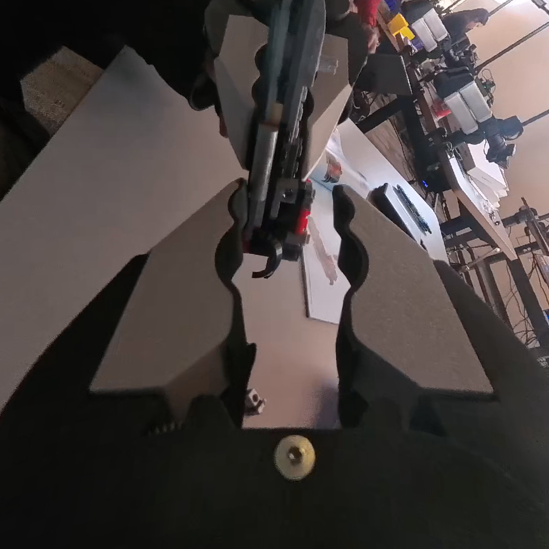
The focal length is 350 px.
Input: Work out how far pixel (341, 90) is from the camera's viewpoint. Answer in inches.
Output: approximately 6.5 in
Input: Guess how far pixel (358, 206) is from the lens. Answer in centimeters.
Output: approximately 11.3 cm
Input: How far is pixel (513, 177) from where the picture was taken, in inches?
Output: approximately 155.1 in
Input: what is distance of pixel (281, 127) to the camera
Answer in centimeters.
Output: approximately 13.3 cm
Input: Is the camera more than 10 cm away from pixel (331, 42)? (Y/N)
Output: Y
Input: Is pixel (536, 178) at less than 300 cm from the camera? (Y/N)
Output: N
